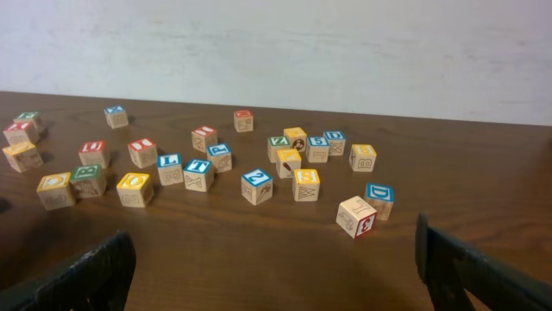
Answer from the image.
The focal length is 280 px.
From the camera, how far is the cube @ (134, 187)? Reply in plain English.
Looking through the camera, the cube @ (134, 187) is about 12.8 inches away.
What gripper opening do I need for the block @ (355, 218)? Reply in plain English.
From the image, the width of the block @ (355, 218) is estimated at 1.7 inches.
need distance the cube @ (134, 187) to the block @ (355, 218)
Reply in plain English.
The segment joining the cube @ (134, 187) and the block @ (355, 218) has a length of 9.9 inches.
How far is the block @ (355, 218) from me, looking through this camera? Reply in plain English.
The distance from the camera to the block @ (355, 218) is 11.5 inches.
